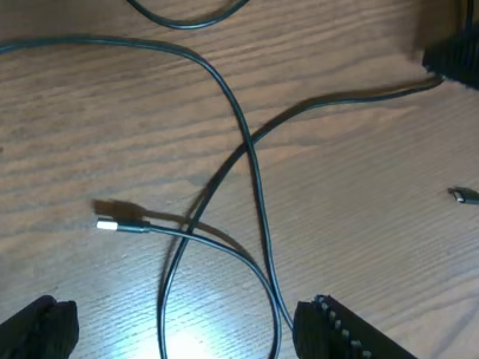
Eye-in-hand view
Measured only along the gripper's pointing direction, how far away from the fingertips is the small plug at 465,195? Answer: About 22.7 cm, forward only.
Operator question: is the small plug at 465,195 on the right of the gripper? Yes or no? Answer: Yes.
